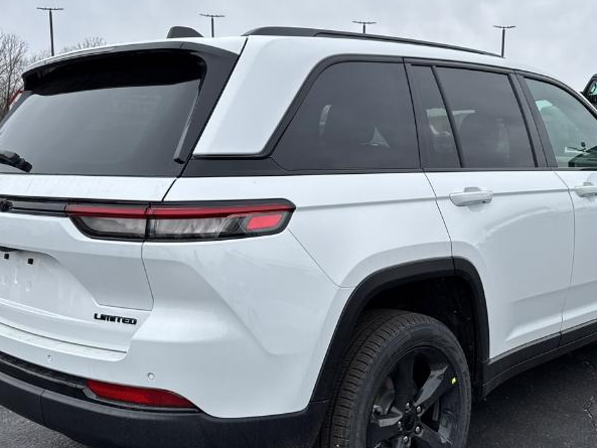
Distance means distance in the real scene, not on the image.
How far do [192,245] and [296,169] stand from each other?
452mm

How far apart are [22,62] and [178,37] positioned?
200ft

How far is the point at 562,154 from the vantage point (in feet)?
11.9

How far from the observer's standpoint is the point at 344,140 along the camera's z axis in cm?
259

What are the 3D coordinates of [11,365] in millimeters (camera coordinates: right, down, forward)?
(-1016, 505, 2613)

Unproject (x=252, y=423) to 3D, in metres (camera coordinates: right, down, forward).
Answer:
(-0.14, 0.62, 2.23)

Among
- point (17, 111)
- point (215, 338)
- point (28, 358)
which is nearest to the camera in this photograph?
point (215, 338)

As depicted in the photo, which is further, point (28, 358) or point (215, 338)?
point (28, 358)

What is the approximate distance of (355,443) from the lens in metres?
2.44

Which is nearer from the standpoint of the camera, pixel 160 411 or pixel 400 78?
pixel 160 411

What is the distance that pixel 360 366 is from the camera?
8.05ft

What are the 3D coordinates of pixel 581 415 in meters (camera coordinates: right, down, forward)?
(1.53, 1.03, 3.82)

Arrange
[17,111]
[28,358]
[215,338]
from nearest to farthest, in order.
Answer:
[215,338] → [28,358] → [17,111]

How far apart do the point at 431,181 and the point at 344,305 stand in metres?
0.70

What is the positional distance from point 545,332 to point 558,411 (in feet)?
2.42

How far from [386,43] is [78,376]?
172 cm

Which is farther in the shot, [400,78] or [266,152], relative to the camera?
[400,78]

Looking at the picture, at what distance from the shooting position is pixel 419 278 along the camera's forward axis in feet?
8.66

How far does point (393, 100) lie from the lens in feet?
9.38

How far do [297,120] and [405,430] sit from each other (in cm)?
123

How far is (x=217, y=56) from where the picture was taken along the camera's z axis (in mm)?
2403

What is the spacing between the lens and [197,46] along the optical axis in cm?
244

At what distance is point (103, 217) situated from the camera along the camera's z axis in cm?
223
